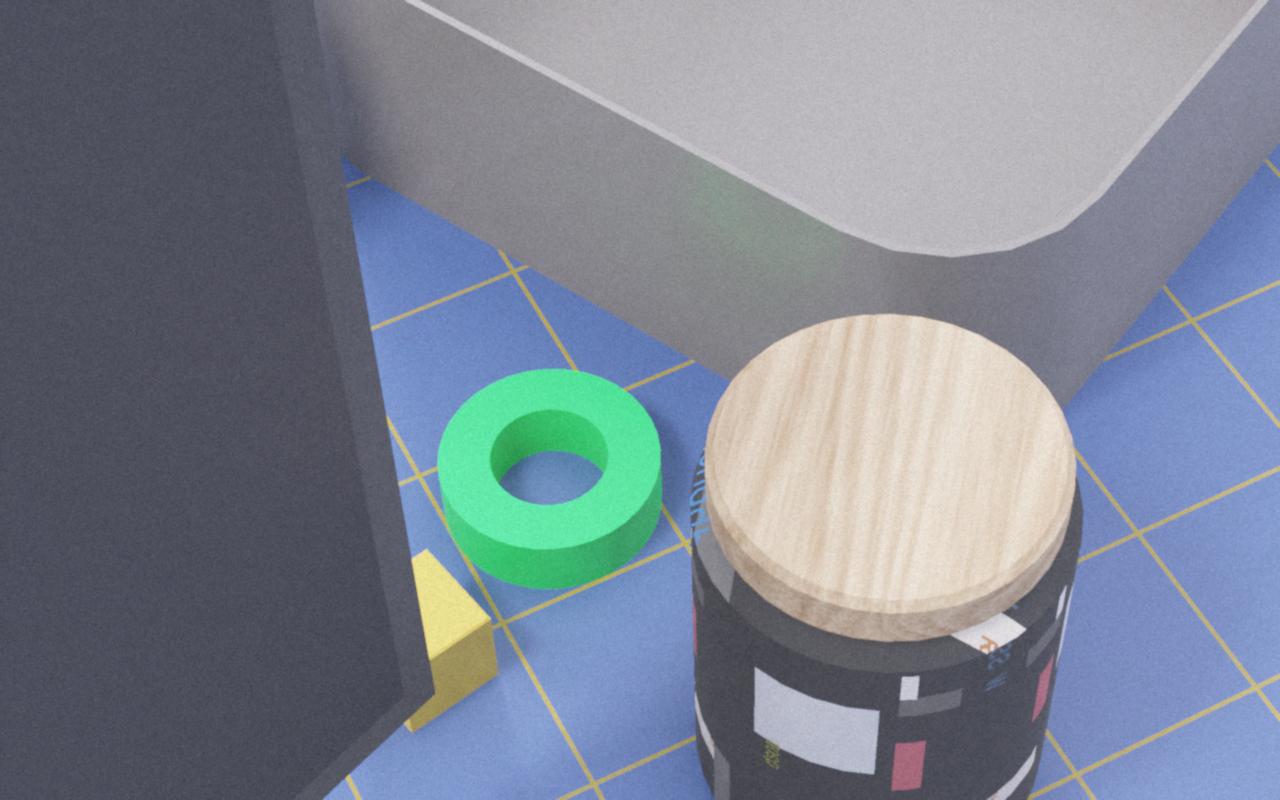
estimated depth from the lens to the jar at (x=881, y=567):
55 cm.
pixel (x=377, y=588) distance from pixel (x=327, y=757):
5 cm.
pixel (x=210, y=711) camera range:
52 cm.
